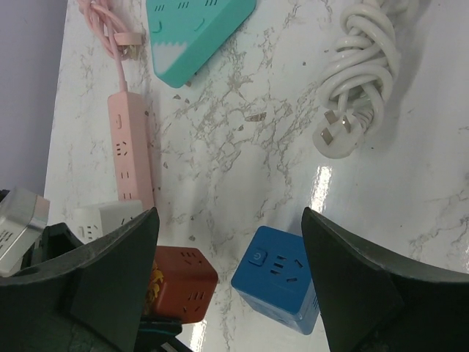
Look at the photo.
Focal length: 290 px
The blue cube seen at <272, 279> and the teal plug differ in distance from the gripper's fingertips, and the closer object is the blue cube.
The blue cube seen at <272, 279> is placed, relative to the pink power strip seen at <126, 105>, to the right in this shot.
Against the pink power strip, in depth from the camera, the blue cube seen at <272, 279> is closer.
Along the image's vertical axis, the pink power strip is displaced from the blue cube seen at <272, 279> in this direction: up.
